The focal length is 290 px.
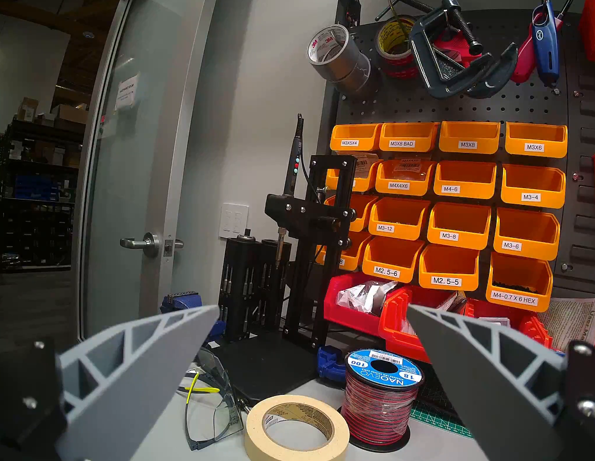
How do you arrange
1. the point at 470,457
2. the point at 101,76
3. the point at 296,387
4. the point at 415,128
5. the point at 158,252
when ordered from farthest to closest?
the point at 101,76 → the point at 158,252 → the point at 415,128 → the point at 296,387 → the point at 470,457

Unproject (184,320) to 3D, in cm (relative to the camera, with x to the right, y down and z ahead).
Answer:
(-3.7, 2.9, 9.0)

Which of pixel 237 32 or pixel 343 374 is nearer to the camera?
pixel 343 374

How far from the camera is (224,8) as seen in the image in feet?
3.43

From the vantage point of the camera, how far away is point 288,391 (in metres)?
0.39

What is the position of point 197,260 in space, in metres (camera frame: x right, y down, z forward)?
(-0.368, 0.112, 1.045)

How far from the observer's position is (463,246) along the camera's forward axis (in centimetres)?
41.7

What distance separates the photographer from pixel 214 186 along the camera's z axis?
39.74 inches

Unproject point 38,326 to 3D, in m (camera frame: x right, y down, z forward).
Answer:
(-1.858, 0.682, 1.740)

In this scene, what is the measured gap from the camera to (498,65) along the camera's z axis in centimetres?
34.4

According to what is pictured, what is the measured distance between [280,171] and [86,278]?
1369mm

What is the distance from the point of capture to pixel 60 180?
10.554 ft

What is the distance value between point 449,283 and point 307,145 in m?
0.54

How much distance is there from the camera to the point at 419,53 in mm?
415

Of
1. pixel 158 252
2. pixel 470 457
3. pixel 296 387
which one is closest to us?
pixel 470 457

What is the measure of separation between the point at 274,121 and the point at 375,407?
2.636ft

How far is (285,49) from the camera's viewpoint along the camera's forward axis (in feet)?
2.83

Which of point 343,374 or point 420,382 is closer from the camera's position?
point 420,382

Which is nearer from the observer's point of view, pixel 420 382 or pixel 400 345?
pixel 420 382

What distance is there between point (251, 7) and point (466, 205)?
3.425 ft

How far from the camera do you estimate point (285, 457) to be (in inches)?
9.69

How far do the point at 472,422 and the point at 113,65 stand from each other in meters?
1.97

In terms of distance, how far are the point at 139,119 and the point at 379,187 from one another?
1143mm
